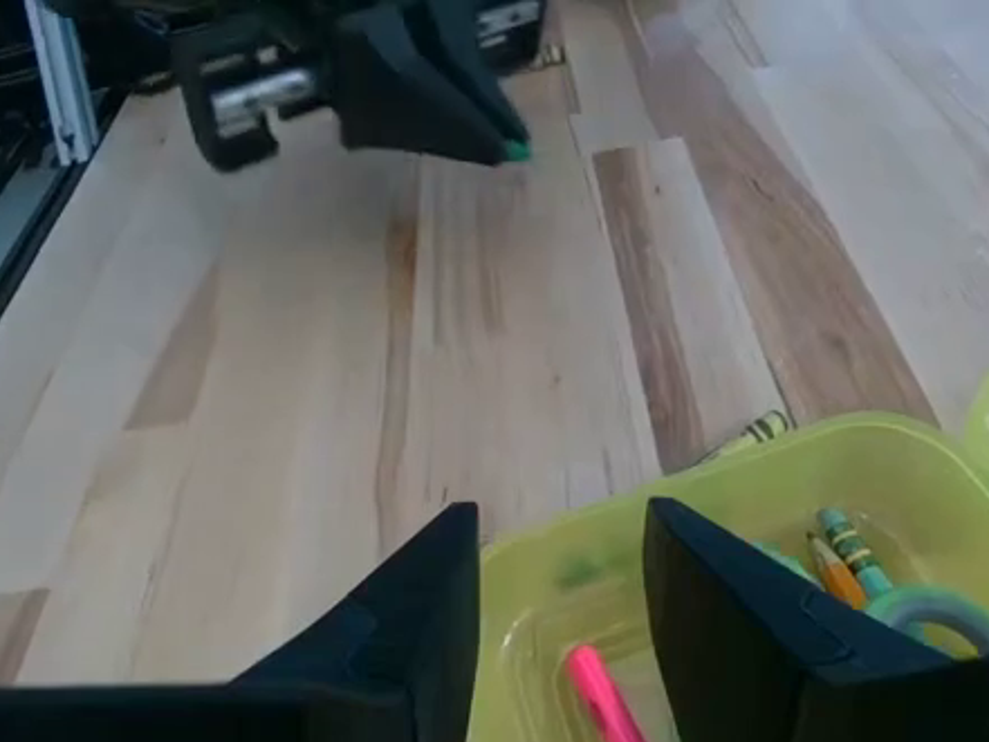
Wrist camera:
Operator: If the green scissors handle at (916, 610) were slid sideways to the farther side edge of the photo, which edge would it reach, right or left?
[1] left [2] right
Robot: 1
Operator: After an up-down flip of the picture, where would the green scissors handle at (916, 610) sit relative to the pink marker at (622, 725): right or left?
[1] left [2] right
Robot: 2
